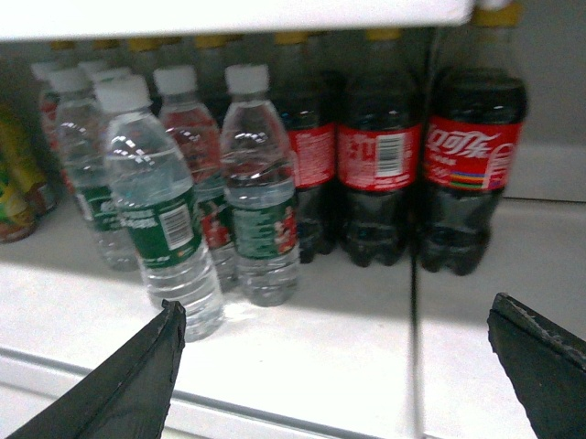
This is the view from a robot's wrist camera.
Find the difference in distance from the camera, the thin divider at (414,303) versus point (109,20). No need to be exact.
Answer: approx. 0.22 m
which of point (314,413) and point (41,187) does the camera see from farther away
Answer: point (41,187)
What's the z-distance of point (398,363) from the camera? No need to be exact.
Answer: approx. 0.31 m
